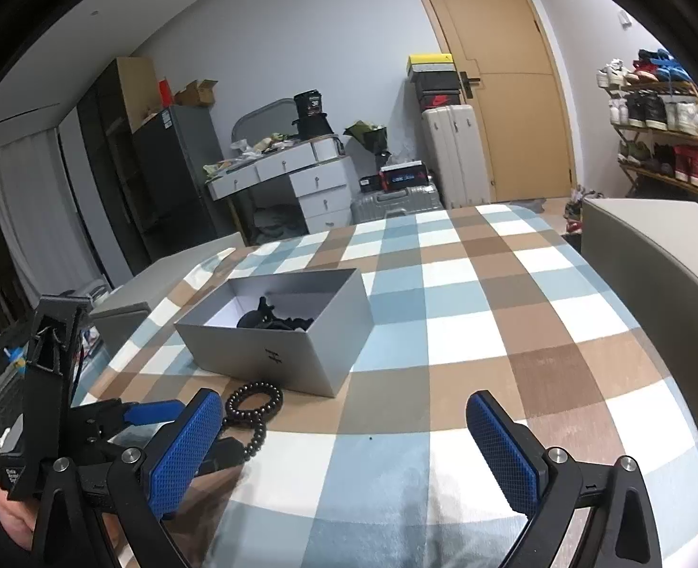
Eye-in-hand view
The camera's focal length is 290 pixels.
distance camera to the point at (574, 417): 13.0 centimeters
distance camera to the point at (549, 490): 4.6 centimeters
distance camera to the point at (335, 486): 14.5 centimeters
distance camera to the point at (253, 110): 193.8 centimeters
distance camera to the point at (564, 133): 158.6 centimeters
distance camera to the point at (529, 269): 29.6 centimeters
